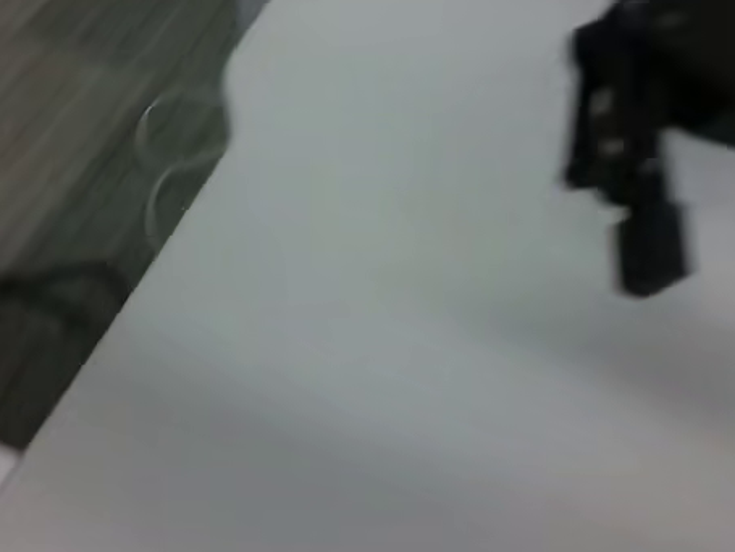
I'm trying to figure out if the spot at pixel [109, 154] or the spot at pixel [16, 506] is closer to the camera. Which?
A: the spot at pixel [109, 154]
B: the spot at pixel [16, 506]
B
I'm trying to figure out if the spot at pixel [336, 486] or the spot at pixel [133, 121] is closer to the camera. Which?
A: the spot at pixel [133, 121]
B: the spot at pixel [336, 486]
B
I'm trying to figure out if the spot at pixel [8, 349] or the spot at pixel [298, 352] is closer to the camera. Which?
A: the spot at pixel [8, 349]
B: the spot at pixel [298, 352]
B
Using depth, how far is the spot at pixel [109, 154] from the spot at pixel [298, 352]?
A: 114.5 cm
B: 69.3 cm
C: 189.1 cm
A
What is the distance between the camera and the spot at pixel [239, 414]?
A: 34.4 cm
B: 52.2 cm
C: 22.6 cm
A
